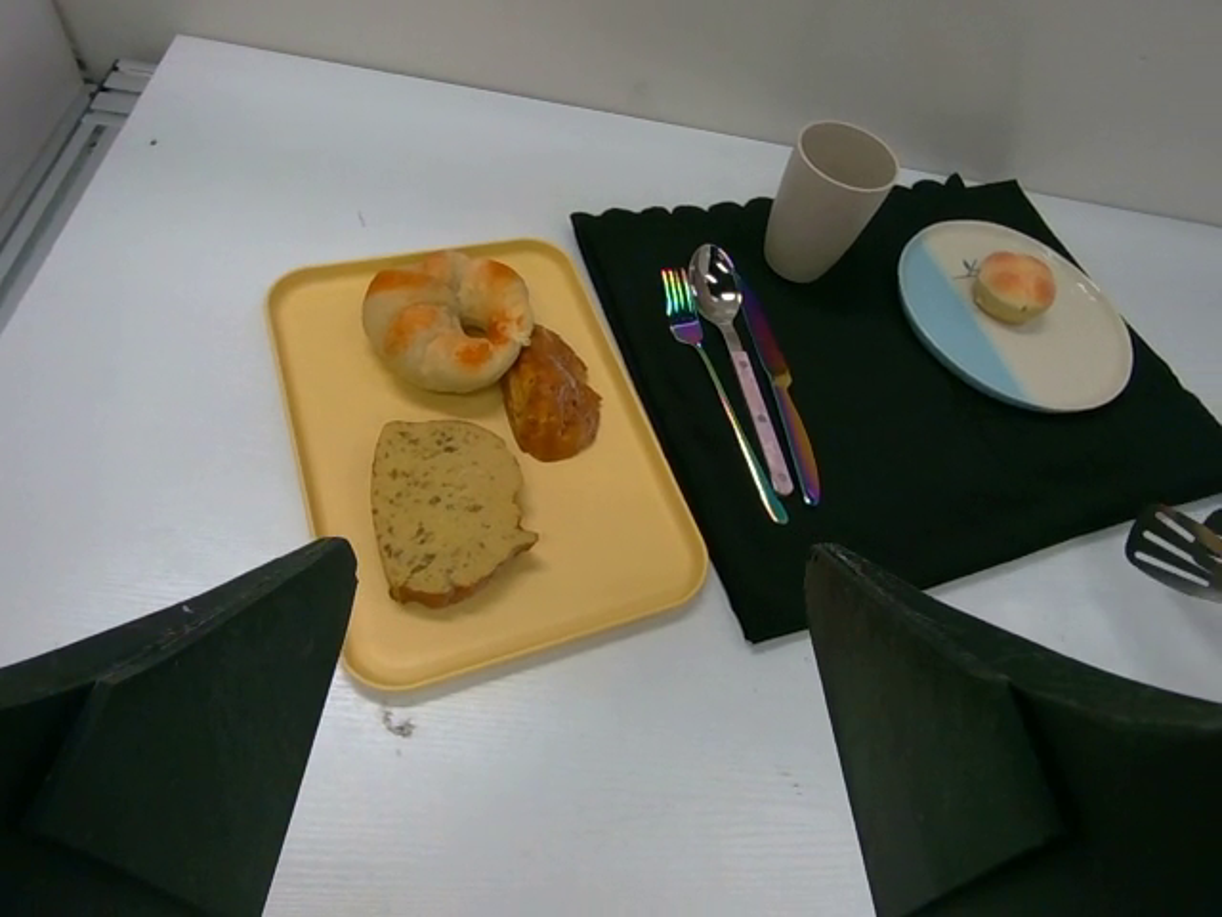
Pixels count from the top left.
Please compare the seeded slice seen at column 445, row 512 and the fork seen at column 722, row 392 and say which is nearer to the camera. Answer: The seeded slice, by the look of it.
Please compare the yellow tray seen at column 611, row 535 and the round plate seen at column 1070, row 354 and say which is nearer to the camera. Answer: The yellow tray, by the look of it.
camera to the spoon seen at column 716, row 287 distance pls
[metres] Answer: Maybe 0.555 m.
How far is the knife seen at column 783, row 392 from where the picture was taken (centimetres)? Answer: 53.3 cm, roughly.
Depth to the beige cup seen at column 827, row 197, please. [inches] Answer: Looks like 20.6 in.
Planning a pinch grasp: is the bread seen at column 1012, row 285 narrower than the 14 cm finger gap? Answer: yep
